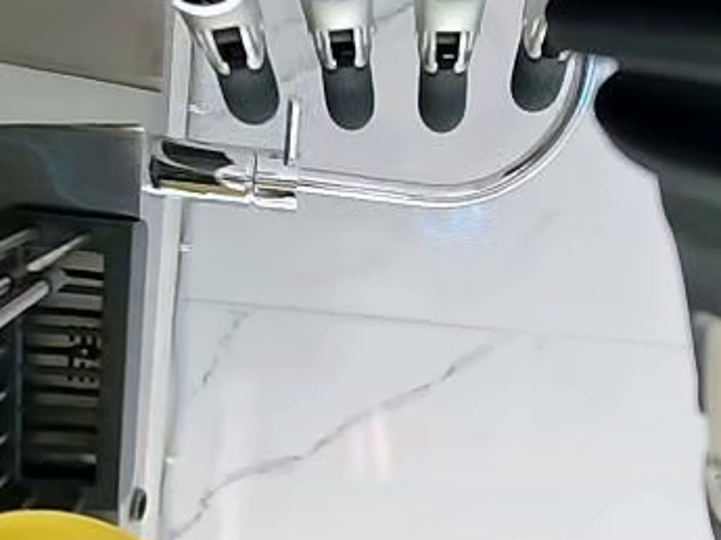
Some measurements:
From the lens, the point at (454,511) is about 25.9in away.
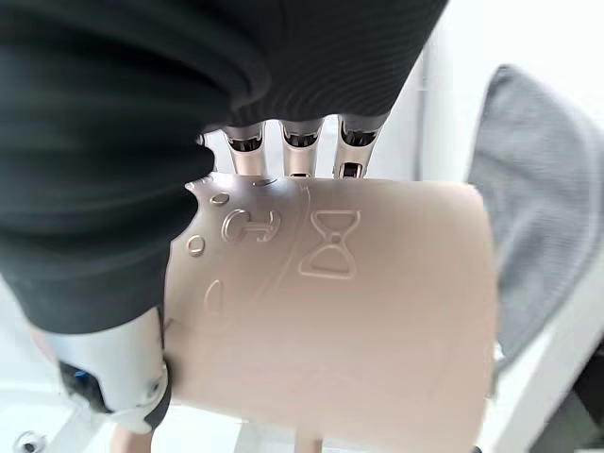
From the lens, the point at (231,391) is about 3.5in away.
